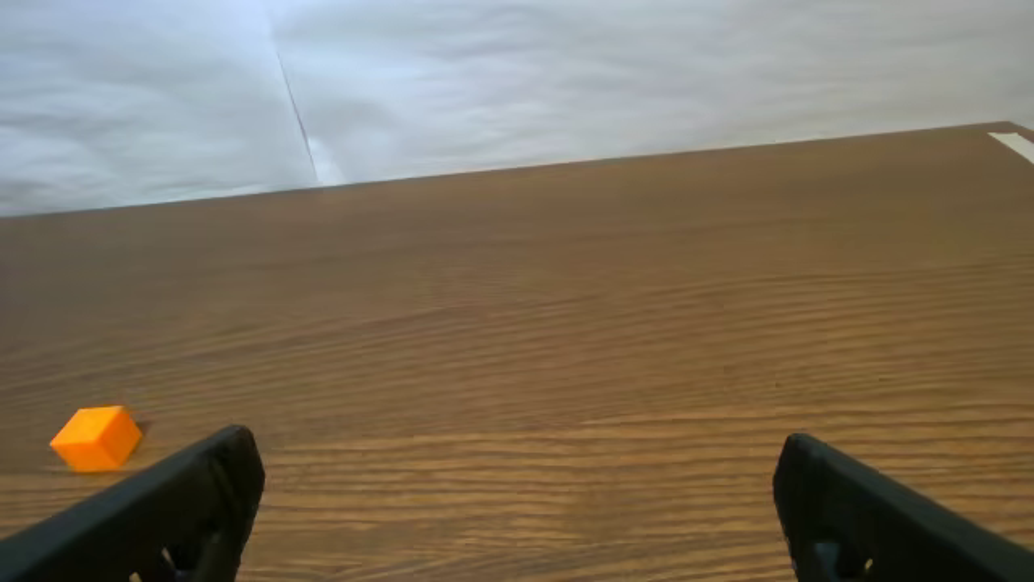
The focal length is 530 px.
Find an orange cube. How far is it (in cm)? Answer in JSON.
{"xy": [94, 442], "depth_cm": 29.6}
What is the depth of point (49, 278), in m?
0.510
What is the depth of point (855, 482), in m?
0.078
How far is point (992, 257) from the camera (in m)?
0.405
